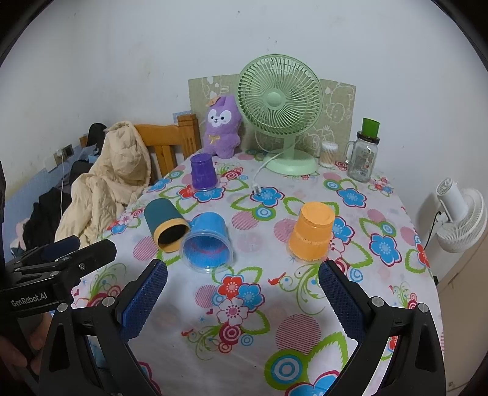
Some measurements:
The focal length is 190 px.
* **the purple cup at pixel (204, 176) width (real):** 59 millimetres
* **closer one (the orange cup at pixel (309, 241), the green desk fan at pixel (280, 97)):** the orange cup
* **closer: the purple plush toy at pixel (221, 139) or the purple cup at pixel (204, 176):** the purple cup
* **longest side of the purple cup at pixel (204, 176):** 90 millimetres
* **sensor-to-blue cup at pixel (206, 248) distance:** 296 millimetres
